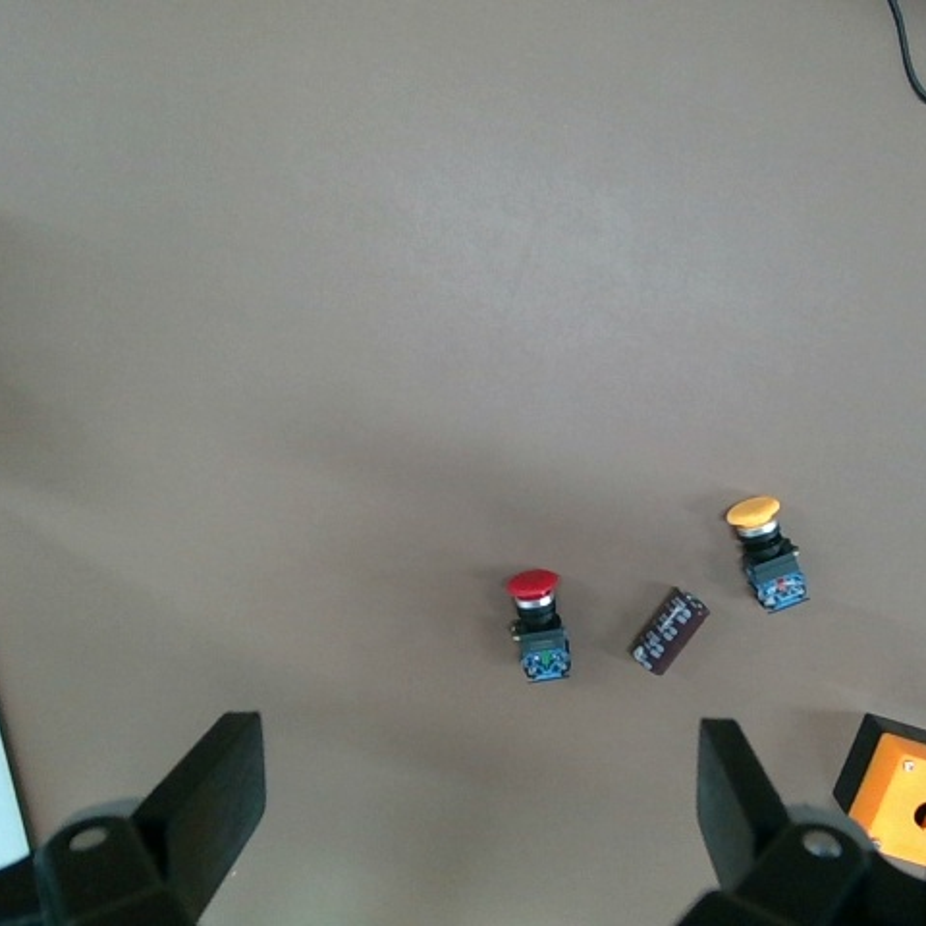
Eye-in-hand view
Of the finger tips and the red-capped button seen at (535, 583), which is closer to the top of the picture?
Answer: The red-capped button seen at (535, 583) is nearer the top of the picture than the finger tips.
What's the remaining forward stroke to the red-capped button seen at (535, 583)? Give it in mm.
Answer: Estimated 379 millimetres.
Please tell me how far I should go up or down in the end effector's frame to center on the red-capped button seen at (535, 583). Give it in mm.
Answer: It's 71 millimetres down.
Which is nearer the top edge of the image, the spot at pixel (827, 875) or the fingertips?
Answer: The fingertips are nearer the top of the image than the spot at pixel (827, 875).
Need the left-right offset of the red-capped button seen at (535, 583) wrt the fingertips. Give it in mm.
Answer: Something like 13 millimetres to the right.
